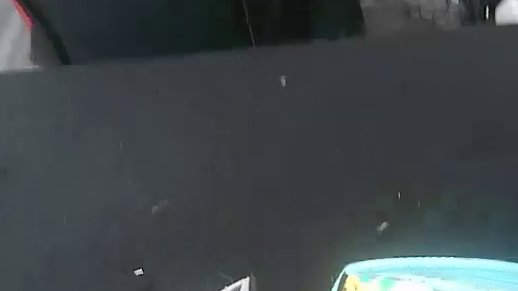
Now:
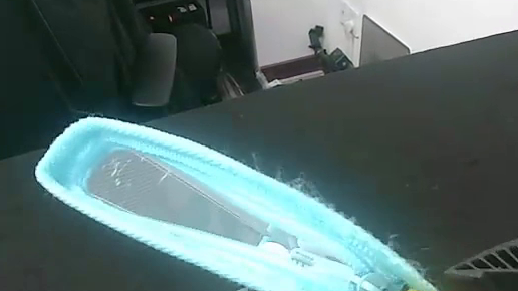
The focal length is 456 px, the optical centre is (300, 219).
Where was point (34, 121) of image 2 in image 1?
[210, 14]
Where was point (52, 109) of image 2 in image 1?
[227, 6]
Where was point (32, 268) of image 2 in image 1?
[208, 175]
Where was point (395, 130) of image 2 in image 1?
out of view
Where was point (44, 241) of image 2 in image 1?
[218, 152]
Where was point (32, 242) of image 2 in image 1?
[209, 150]
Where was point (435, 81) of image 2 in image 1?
out of view
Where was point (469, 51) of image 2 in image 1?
out of view
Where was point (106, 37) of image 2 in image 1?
out of view
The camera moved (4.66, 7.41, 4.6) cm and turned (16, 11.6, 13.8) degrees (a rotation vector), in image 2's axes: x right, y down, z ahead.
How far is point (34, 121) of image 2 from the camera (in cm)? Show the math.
Match in image 1: (210, 14)
Lens distortion: small
Without the rotation = (210, 14) rotated by (-16, -11.6, -13.8) degrees = (88, 181)
Parallax in y = 181 − 121 = 60 px
Pixels from centre = 181 − 219 = -38 px
Depth = (focal length × move down − pixels from centre × move ahead) / parallax = (456 × 7.41 − (-38) × 4.6) / 60 = (3378.96 − (-174.8)) / 60 = 3553.76 / 60 = 59.2 cm
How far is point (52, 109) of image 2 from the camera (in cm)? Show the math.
Match in image 1: (227, 6)
Lens distortion: small
Without the rotation = (227, 6) rotated by (-16, -11.6, -13.8) degrees = (104, 171)
Parallax in y = 171 − 109 = 62 px
Pixels from centre = 171 − 219 = -48 px
Depth = (focal length × move down − pixels from centre × move ahead) / parallax = (456 × 7.41 − (-48) × 4.6) / 62 = (3378.96 − (-220.8)) / 62 = 3599.76 / 62 = 58.1 cm
